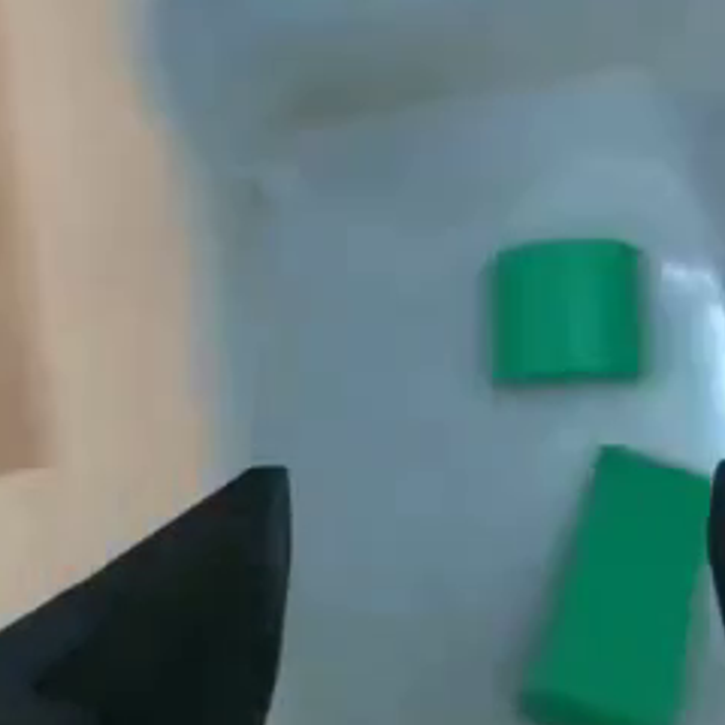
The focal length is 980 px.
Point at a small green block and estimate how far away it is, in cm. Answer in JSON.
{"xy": [566, 285], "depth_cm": 21.0}
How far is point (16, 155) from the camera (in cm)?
25.2
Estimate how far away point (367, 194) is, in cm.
24.0
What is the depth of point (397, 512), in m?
0.223
